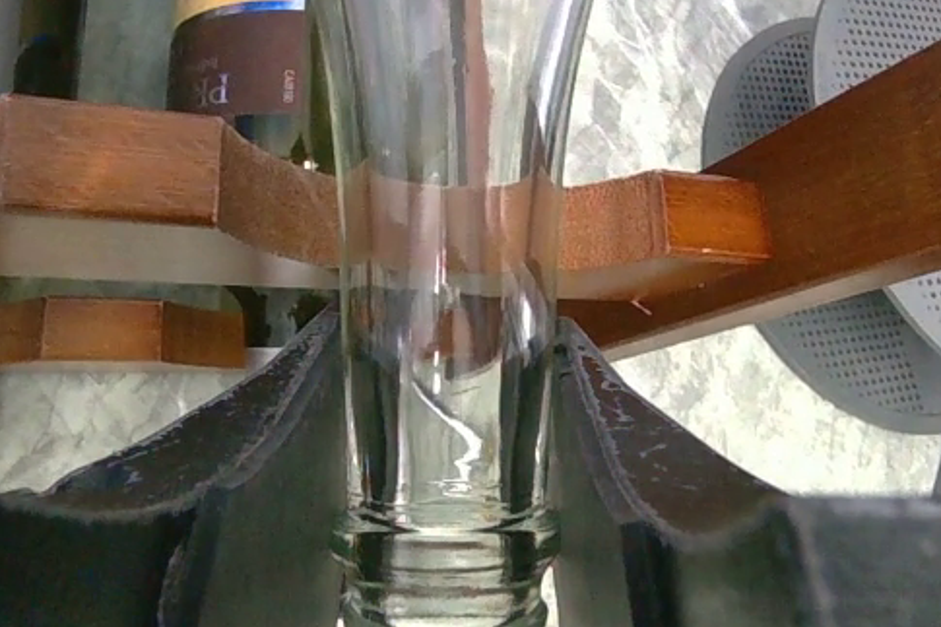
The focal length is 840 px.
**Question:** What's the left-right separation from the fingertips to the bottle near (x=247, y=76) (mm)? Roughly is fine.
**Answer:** It's 54 millimeters left.

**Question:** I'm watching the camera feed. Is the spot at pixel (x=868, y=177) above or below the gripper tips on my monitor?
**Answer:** The spot at pixel (x=868, y=177) appears above the gripper tips in the image.

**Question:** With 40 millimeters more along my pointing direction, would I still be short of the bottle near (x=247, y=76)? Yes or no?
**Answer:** Yes

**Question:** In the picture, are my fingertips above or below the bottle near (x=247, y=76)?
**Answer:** The fingertips appear below the bottle near (x=247, y=76) in the picture.

